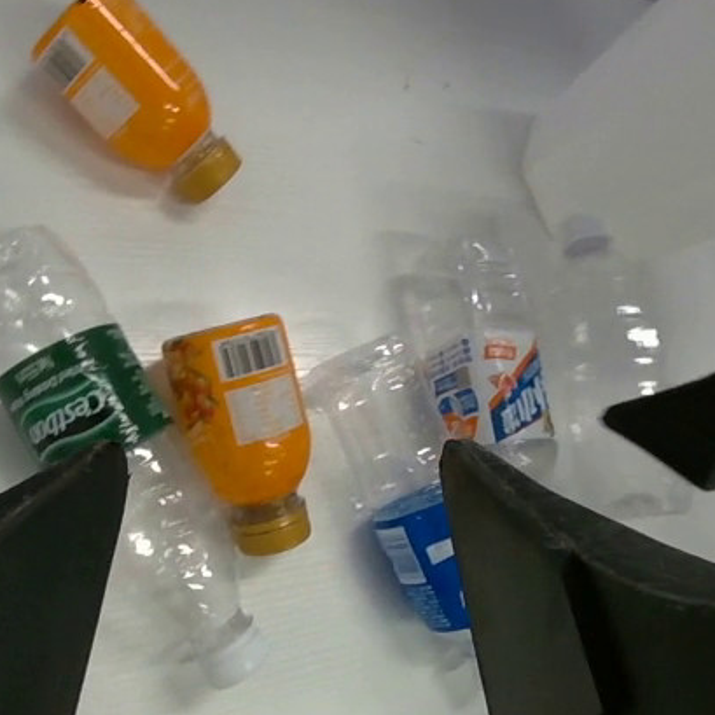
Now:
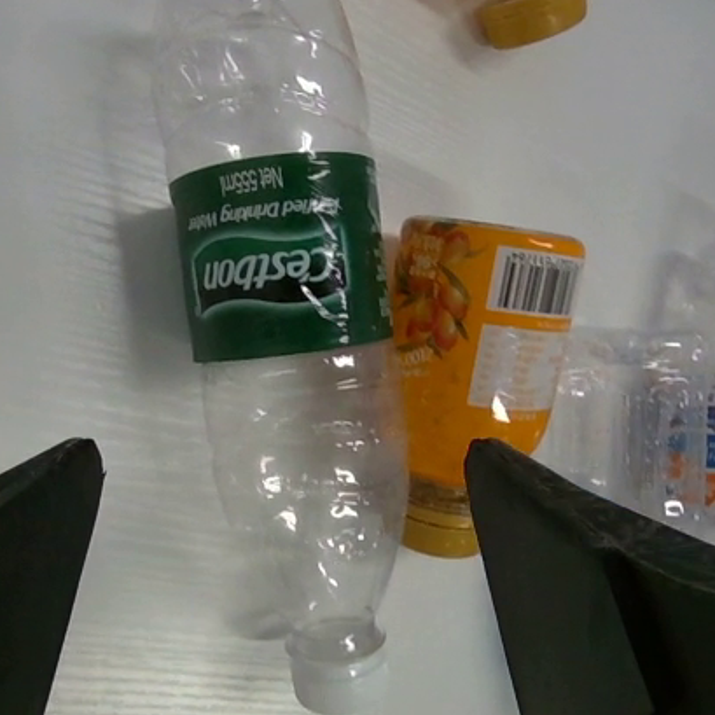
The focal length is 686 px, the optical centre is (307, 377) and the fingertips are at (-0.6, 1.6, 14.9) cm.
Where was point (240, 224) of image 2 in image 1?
[38, 397]
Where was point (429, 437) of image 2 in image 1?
[230, 476]
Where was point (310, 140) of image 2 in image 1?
[66, 330]
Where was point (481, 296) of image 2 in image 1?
[215, 376]
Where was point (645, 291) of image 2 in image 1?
[387, 309]
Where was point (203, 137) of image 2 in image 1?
[6, 347]
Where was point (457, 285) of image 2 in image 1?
[199, 375]
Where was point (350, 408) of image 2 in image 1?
[158, 478]
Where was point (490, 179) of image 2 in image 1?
[229, 285]
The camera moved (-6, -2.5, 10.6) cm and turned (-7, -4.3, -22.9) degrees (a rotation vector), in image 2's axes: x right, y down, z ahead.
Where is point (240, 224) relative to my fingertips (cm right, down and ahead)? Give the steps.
Match in image 1: (38, 397)
Lens distortion: small
Without the rotation = (38, 397) rotated by (7, 4.3, 22.9) degrees = (121, 221)
Shift in x = 121 - 240 = -119 px
Pixels from centre = 121 - 307 = -186 px
Depth = (focal length · move right - pixels from centre · move ahead) / shift = (686 · (-6) - (-186) · 10.6) / (-119) = (-4116 - (-1971.6)) / (-119) = -2144.4 / (-119) = 18.0 cm
Right of the camera = (x - centre x) · depth / focal length = (240 - 307) · 18.0 / 686 = -1.8 cm
Down from the camera = (y - centre y) · depth / focal length = (224 - 377) · 18.0 / 686 = -4.0 cm
From the fingertips = (right, down, depth) - fingertips = (-1.8, -4.0, 18.0) - (-0.6, 1.6, 14.9) = (-1.2, -5.6, 3.1) cm
Would the fingertips close on that exact spot? no
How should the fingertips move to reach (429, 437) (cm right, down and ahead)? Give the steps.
Match in image 1: (230, 476)
Lens distortion: small
Without the rotation = (230, 476) rotated by (7, 4.3, 22.9) degrees = (265, 366)
Shift in x = 265 - 429 = -164 px
Pixels from centre = 265 - 307 = -42 px
Depth = (focal length · move right - pixels from centre · move ahead) / shift = (686 · (-6) - (-42) · 10.6) / (-164) = (-4116 - (-445.2)) / (-164) = -3670.8 / (-164) = 22.4 cm
Right of the camera = (x - centre x) · depth / focal length = (429 - 307) · 22.4 / 686 = 4.0 cm
Down from the camera = (y - centre y) · depth / focal length = (437 - 377) · 22.4 / 686 = 2.0 cm
From the fingertips = (right, down, depth) - fingertips = (4.0, 2.0, 22.4) - (-0.6, 1.6, 14.9) = (4.6, 0.4, 7.5) cm
Would the fingertips close on that exact spot? no
